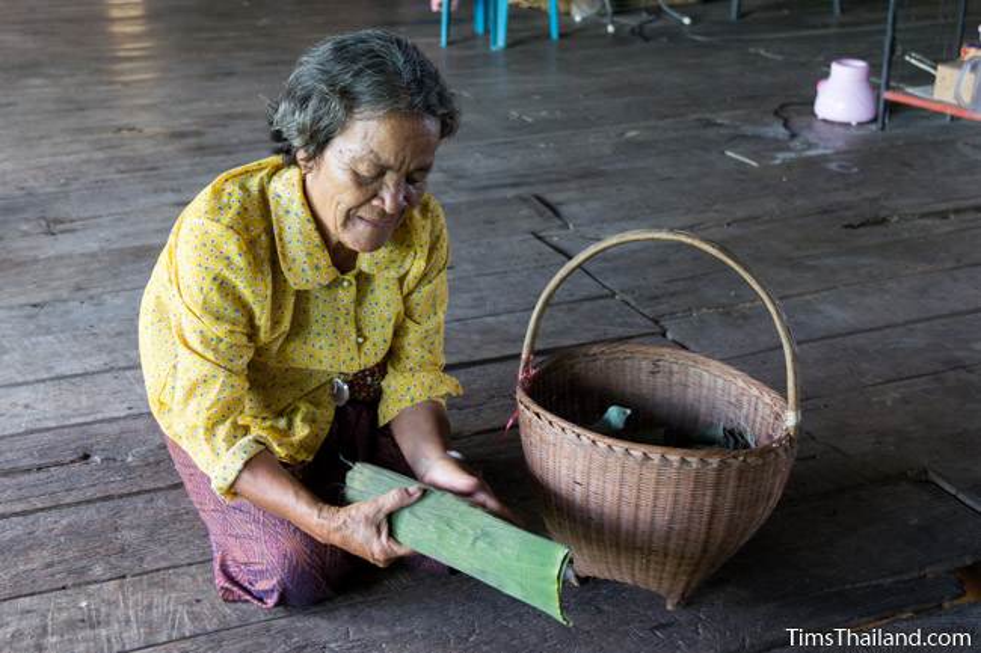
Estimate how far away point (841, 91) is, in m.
3.678
